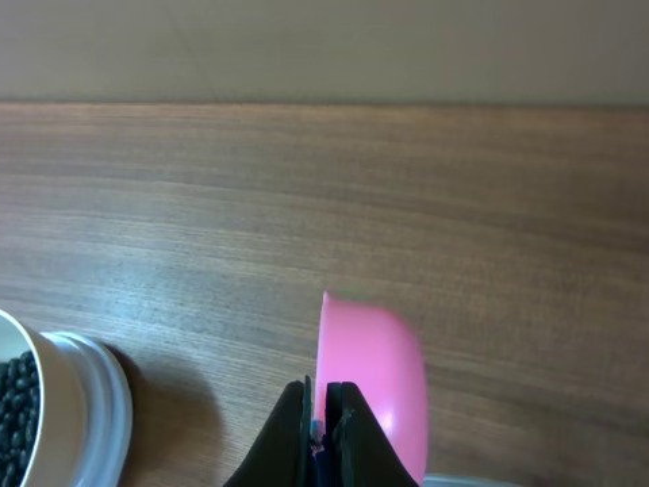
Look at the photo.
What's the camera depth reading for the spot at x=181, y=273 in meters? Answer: 0.377 m
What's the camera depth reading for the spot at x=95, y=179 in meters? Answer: 0.443 m
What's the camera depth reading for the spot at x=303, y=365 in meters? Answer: 0.324 m
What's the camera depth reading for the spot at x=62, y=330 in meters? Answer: 0.379 m
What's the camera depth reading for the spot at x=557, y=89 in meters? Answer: 0.360 m
